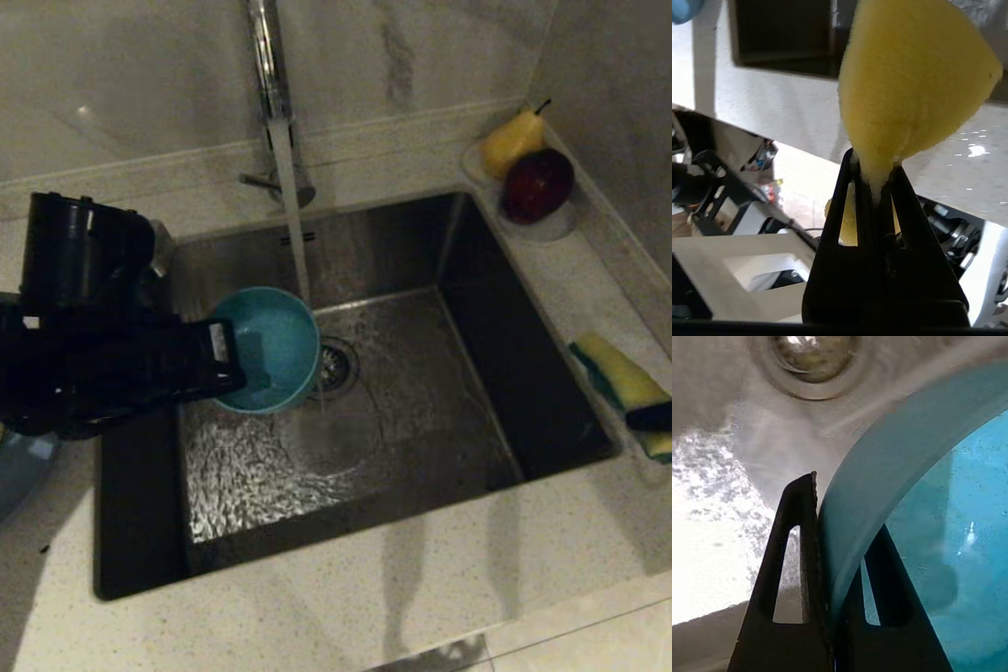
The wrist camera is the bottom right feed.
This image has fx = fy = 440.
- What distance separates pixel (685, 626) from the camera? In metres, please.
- I'd estimate 0.367m.
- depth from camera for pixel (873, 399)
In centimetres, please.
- About 41.2cm from the camera.
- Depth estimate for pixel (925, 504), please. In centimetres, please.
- I'd say 14.2cm.
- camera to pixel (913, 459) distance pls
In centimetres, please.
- 8.1cm.
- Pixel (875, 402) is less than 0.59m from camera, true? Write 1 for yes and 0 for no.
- 1
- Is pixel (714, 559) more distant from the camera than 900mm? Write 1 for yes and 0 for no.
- 0
